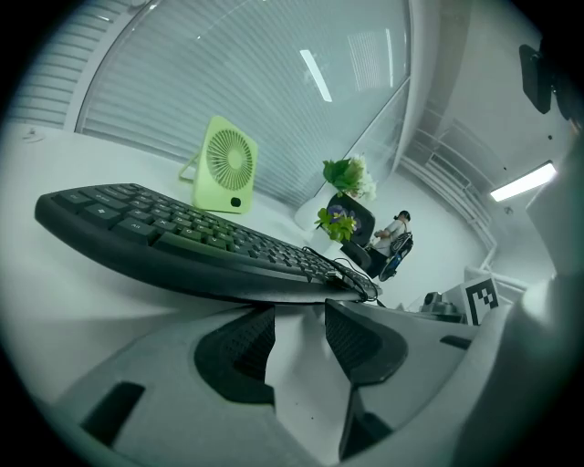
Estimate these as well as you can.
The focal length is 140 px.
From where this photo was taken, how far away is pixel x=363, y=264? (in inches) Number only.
24.7

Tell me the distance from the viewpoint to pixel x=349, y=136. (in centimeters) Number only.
70.8

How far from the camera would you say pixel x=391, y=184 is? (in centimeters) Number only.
229.0

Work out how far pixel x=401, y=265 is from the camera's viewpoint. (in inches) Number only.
88.7

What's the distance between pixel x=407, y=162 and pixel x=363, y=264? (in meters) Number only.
2.566

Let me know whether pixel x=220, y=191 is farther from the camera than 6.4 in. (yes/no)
yes

